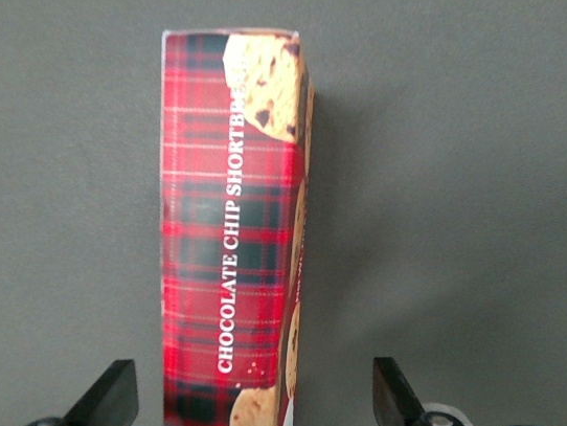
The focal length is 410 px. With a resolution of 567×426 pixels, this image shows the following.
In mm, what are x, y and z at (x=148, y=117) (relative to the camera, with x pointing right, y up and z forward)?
(-68, 48, 205)

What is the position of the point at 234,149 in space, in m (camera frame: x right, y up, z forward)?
(-0.014, 0.018, 0.116)

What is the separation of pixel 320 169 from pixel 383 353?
0.10 metres

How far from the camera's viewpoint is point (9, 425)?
22.5cm

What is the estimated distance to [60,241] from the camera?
214 mm

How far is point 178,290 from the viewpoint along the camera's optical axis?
11.9cm

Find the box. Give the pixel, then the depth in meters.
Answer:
(231, 245), 0.118 meters

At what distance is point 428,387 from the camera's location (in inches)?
8.15

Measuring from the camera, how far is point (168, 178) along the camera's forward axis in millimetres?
118

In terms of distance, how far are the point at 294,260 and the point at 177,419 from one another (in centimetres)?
6.6

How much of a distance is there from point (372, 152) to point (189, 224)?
0.372 ft

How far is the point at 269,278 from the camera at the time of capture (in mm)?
118

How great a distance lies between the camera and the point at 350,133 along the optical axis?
20.0 cm

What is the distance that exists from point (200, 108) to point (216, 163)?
0.02 metres

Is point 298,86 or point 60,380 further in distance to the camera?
point 60,380

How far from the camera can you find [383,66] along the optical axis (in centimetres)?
19.6

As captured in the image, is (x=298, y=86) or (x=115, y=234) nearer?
(x=298, y=86)
